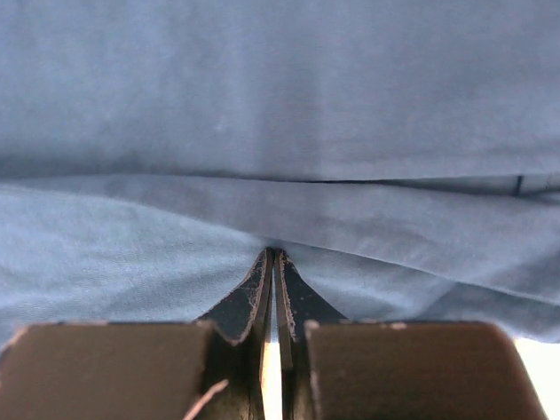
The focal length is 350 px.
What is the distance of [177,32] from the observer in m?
0.12

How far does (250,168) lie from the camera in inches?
5.73

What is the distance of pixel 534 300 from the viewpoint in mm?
168

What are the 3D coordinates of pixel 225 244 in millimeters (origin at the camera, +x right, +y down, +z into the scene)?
(-24, 15, 152)

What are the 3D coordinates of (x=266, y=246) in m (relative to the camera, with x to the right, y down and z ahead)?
(-0.006, 0.016, 0.153)

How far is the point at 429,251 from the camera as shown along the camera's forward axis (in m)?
0.16

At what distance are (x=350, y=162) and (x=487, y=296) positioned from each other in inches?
4.04

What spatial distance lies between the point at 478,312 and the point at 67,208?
0.20 meters

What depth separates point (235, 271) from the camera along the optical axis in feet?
0.52

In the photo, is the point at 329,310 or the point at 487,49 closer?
the point at 329,310

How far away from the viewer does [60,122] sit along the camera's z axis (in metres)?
0.13

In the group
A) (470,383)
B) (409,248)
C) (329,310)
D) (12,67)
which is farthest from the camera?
(409,248)

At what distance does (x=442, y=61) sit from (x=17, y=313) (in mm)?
216

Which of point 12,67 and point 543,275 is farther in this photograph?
point 543,275

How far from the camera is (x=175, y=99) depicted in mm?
134

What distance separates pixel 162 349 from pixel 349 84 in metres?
0.12

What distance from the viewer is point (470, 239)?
6.10 inches

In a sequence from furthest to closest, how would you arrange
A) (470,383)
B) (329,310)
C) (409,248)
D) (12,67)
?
(409,248), (12,67), (329,310), (470,383)

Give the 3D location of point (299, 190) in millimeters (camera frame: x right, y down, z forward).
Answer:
(8, -8, 149)

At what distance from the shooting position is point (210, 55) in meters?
0.13

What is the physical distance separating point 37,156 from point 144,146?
4.3 cm

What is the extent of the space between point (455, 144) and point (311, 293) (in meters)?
0.09
